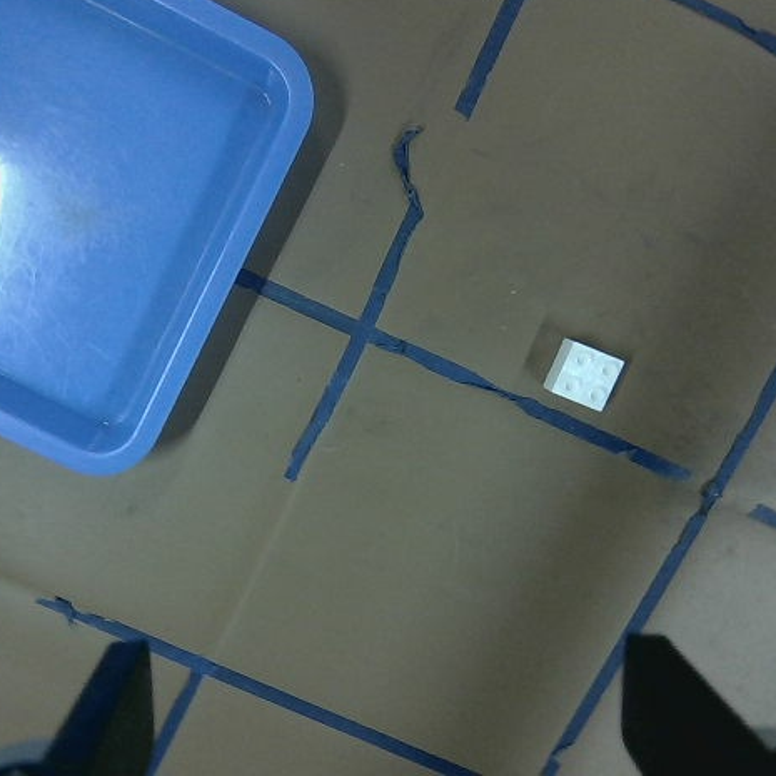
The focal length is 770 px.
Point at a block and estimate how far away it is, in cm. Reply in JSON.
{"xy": [583, 374], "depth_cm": 44.2}
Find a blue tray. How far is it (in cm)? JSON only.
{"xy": [39, 167], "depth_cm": 44.6}
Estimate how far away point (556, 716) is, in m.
0.502
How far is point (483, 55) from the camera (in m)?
0.432
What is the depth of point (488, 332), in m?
0.460
